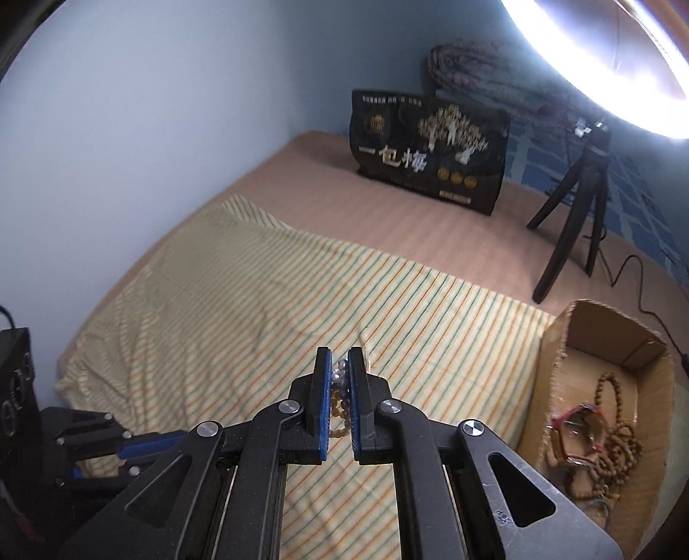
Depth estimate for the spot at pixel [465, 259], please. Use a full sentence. From where the picture was taken, the spot at pixel [465, 259] is about 11.0 inches away.
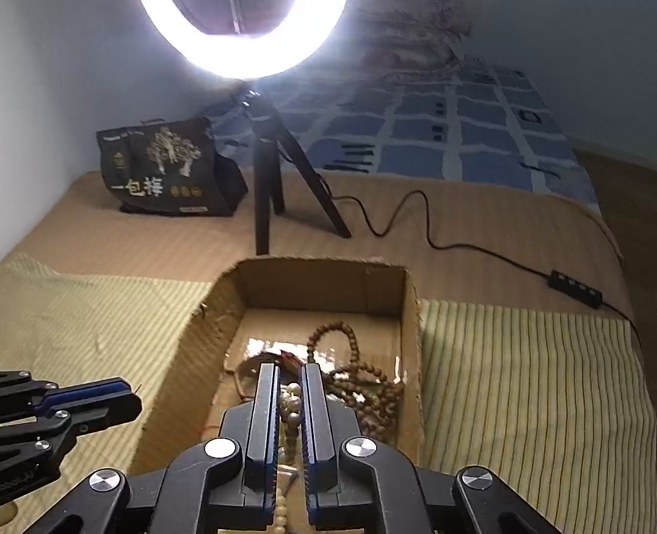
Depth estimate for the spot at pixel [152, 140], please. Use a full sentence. From where the picture was taken, the spot at pixel [152, 140] is about 18.5 inches away.
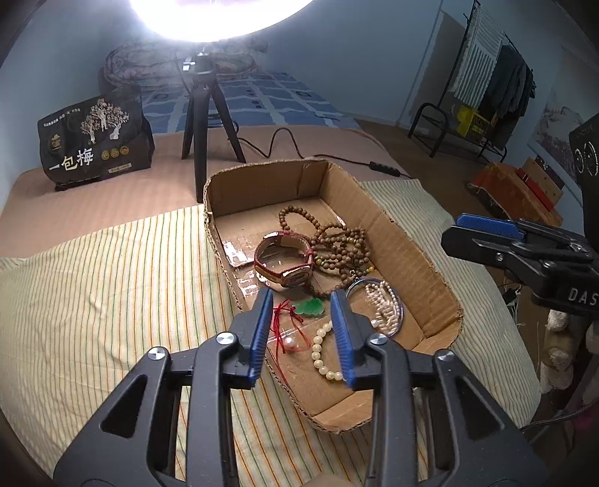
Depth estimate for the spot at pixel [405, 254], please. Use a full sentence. From where the picture was taken, the spot at pixel [405, 254] is about 9.0 inches away.
